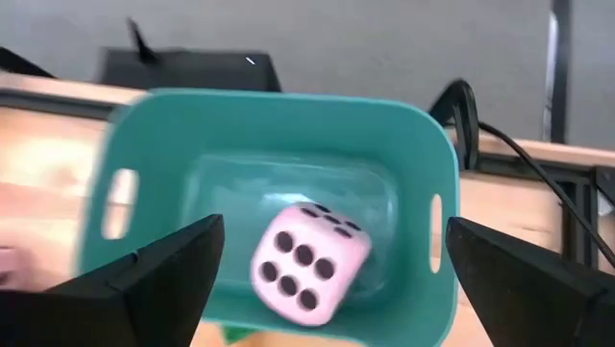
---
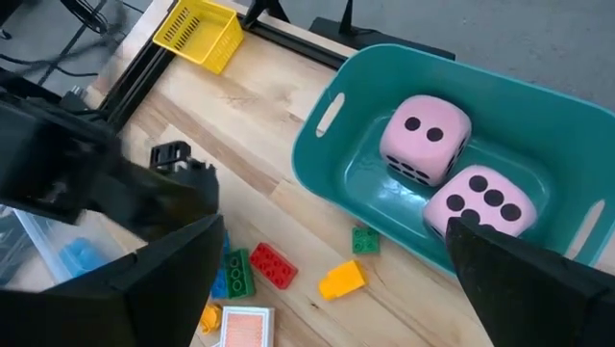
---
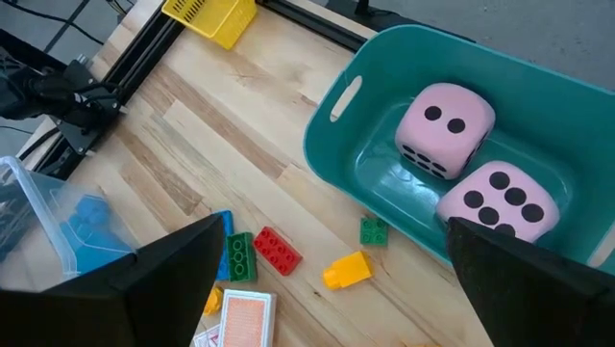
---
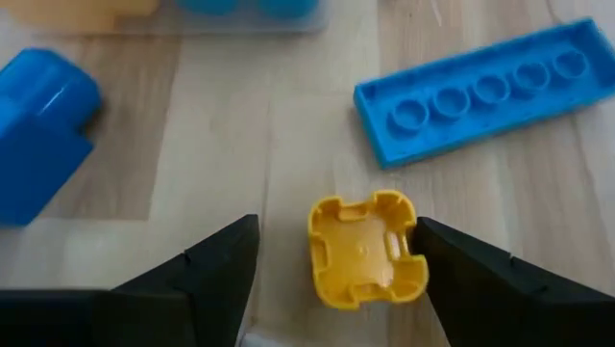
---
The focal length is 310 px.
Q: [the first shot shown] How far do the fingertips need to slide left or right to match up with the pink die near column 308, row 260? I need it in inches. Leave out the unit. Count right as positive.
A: -0.4
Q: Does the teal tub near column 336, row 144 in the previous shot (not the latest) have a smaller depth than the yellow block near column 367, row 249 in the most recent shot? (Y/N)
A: N
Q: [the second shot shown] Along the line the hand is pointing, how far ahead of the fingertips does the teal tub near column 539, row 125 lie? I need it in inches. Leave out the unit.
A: 8.4
